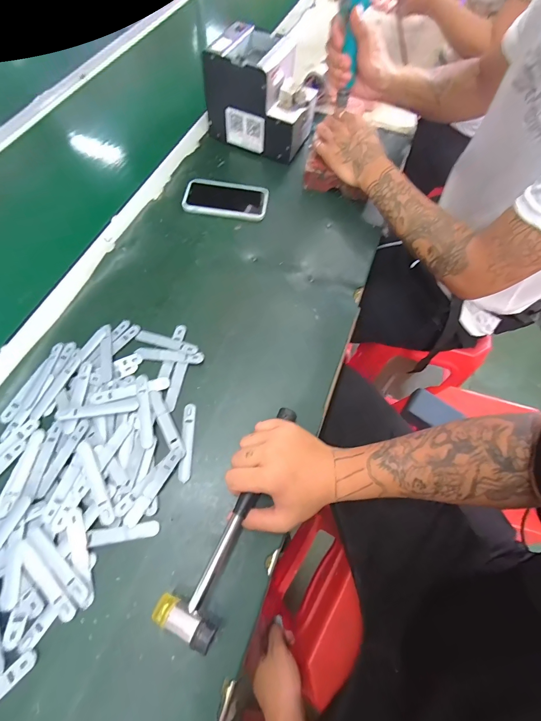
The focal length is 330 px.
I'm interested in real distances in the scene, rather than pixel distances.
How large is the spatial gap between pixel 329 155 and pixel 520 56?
0.311 meters

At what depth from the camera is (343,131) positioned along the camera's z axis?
0.553 meters

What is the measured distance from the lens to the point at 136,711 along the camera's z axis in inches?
12.38

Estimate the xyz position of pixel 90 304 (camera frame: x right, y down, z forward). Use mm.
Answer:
(-268, -83, 487)

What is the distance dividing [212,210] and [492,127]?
48.5 centimetres

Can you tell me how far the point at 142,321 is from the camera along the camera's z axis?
19.02 inches

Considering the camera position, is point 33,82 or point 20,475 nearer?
point 20,475

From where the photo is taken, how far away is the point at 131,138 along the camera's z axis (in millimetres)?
1902

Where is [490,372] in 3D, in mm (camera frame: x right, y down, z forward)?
(884, 50, 1316)

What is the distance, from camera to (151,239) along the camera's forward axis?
0.543 m

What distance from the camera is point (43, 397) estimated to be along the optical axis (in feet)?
1.390

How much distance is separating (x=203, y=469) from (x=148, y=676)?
19.7 centimetres

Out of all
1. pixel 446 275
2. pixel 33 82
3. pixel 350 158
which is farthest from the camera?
pixel 33 82

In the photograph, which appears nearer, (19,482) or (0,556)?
(0,556)

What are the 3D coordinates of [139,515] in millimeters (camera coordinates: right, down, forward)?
(-149, 176, 372)

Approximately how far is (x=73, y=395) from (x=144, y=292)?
0.184m

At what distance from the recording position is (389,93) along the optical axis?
584mm

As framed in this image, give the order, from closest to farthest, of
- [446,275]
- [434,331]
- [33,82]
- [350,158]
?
[446,275] → [350,158] → [434,331] → [33,82]

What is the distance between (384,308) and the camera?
2.532ft

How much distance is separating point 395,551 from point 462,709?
0.577 feet

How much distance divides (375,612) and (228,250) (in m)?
0.573

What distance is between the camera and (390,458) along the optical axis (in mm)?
360

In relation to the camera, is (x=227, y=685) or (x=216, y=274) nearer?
(x=227, y=685)
